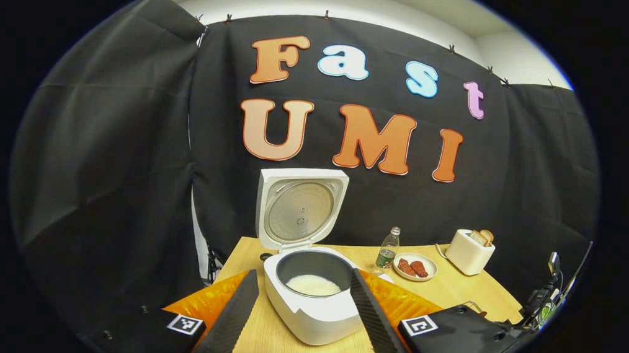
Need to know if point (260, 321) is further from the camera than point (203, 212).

no

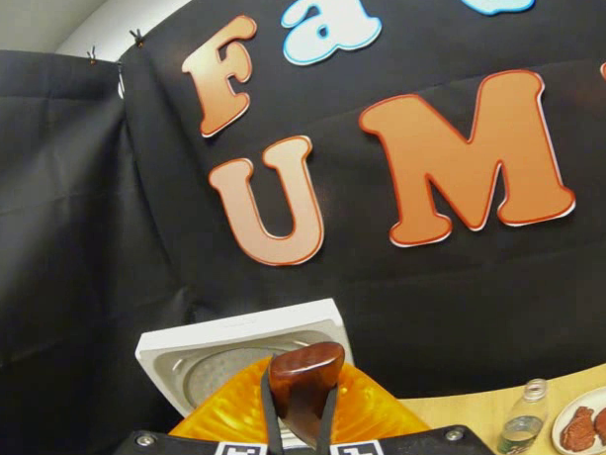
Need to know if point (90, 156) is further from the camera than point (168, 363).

yes

